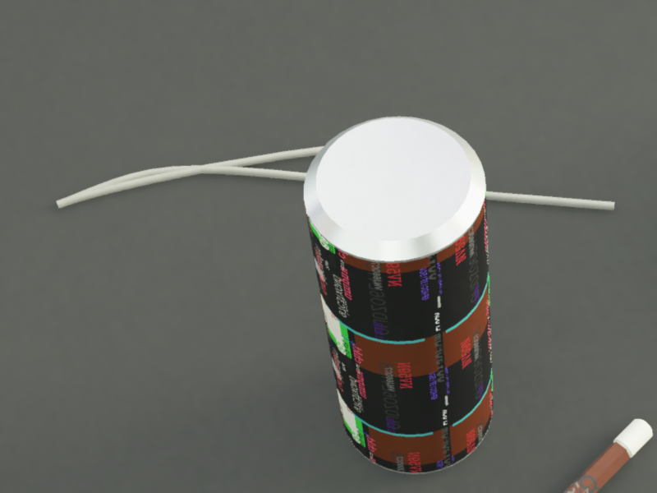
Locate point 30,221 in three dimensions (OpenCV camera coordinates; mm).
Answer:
(-116, -10, 675)

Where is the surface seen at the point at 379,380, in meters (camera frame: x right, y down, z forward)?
(0.016, 0.042, 0.544)

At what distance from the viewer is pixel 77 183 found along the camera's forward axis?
68.4 cm

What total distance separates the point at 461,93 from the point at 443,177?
19.9 cm

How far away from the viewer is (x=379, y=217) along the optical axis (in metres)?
0.493

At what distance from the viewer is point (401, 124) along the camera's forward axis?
0.512 metres

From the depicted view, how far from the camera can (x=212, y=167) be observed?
678 mm

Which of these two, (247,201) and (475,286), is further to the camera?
(247,201)

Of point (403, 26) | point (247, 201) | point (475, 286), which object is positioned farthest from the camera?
point (403, 26)

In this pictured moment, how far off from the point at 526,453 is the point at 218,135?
187 mm

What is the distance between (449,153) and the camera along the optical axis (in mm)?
504

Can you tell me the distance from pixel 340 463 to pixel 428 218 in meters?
0.139

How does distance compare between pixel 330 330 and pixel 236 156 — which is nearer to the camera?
pixel 330 330

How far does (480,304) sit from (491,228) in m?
0.125

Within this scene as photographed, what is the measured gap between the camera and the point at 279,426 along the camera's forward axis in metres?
0.611

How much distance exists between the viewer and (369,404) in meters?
0.560

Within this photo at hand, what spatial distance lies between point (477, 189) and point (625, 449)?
13.4 centimetres

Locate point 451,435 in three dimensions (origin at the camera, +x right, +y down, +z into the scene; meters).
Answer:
(0.041, 0.063, 0.574)

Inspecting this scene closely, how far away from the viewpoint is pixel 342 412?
23.24 inches

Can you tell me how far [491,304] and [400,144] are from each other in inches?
5.52

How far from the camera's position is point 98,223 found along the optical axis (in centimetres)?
67.1

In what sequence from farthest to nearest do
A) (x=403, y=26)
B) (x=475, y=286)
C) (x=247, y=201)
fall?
(x=403, y=26) > (x=247, y=201) > (x=475, y=286)

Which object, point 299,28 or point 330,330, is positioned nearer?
point 330,330
